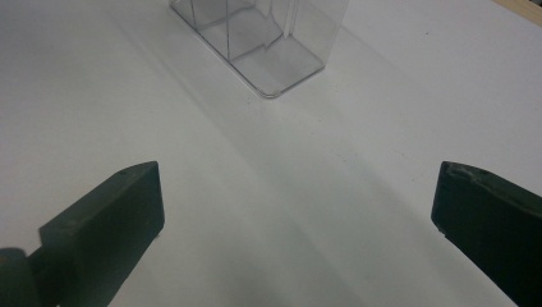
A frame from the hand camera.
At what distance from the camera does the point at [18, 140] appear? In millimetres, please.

150 millimetres or so.

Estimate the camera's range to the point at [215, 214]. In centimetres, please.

14.0 centimetres, roughly.

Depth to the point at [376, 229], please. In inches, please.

Depth: 5.7 inches.

